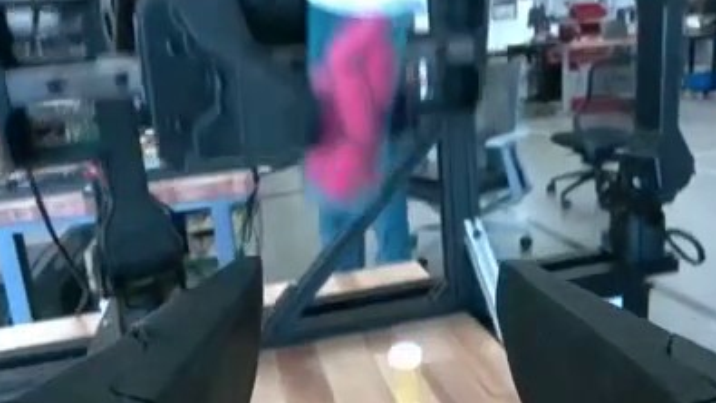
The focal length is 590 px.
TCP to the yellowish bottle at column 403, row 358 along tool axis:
12.6 in
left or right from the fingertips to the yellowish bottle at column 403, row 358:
Right
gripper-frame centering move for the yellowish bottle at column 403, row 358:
Right by 1.8 in and down by 9.9 in
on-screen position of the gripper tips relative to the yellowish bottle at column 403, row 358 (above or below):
Above
